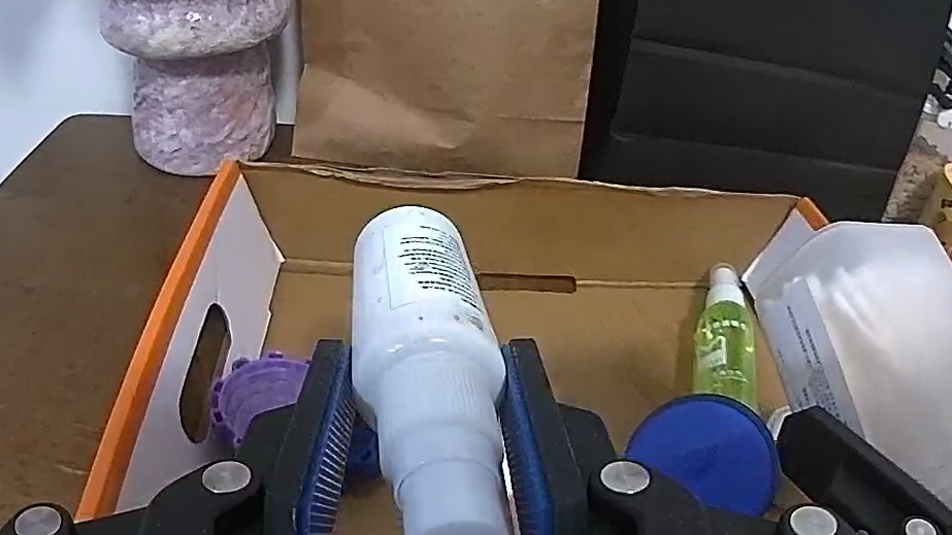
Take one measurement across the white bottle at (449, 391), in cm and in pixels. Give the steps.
Real size ≈ 2.4 cm
Endpoints: (369, 415), (504, 375)
Size in pixels = √((504 - 369)² + (415 - 375)²) = 141 px
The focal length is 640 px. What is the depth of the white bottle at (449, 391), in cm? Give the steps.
Distance = focal length · real size / size in pixels = 640 · 2.4 / 141 = 10.9 cm
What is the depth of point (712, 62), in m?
0.37
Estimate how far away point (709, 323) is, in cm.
30.0
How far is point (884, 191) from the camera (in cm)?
40.2
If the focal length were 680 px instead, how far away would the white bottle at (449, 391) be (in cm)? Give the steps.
Distance = focal length · real size / size in pixels = 680 · 2.4 / 141 = 11.6 cm
